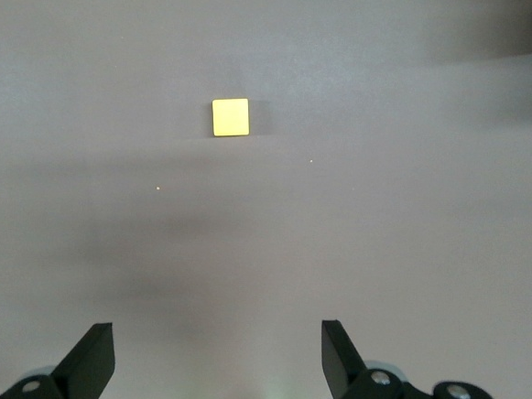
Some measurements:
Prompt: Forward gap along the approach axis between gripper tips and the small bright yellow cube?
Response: ~0.357 meters

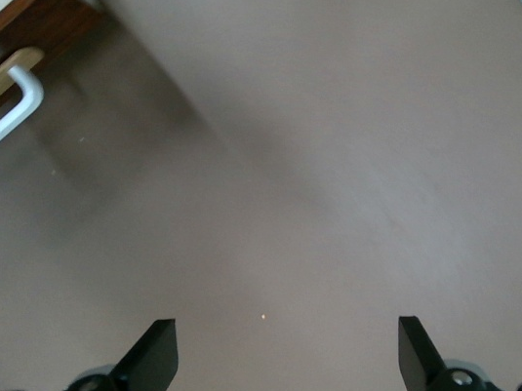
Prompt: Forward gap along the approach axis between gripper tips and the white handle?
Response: ~0.174 meters

